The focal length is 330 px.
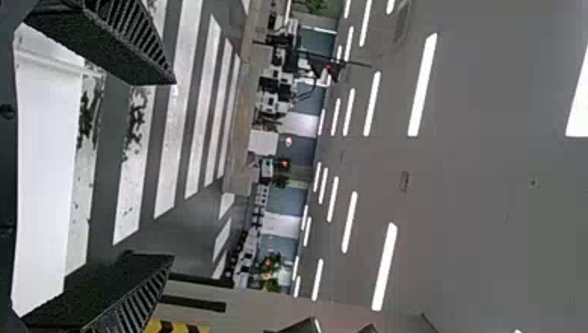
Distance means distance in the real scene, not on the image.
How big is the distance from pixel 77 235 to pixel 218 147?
3.690 meters

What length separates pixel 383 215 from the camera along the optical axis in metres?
4.756

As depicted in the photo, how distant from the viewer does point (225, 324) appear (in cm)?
248.4

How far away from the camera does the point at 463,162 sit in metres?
2.915

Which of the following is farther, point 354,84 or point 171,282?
point 354,84

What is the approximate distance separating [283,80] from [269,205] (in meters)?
6.824

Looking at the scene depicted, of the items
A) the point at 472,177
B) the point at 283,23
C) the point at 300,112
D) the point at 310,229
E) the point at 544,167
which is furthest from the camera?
the point at 300,112

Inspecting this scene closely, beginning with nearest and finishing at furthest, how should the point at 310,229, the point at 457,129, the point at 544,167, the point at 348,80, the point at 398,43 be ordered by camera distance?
the point at 544,167 → the point at 457,129 → the point at 398,43 → the point at 348,80 → the point at 310,229

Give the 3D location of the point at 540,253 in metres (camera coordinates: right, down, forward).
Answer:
(1.443, 0.511, 1.906)

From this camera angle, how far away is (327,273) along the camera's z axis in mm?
7919

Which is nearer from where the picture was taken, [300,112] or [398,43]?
[398,43]

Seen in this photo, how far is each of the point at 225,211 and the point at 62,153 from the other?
23.431 ft

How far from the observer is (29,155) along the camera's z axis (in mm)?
478

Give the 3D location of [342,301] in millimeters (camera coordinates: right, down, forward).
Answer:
(906, 2545, 6120)

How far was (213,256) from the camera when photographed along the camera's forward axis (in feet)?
23.018

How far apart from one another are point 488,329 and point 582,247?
0.911 meters

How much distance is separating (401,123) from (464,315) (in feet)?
9.252

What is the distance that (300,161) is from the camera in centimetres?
1474.7

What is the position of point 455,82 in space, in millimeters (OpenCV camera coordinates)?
(1632, -848, 3310)

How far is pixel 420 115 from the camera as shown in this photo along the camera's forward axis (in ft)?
13.263

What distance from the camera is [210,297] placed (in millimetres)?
2871

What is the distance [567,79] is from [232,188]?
18.662 feet

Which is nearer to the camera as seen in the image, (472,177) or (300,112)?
(472,177)
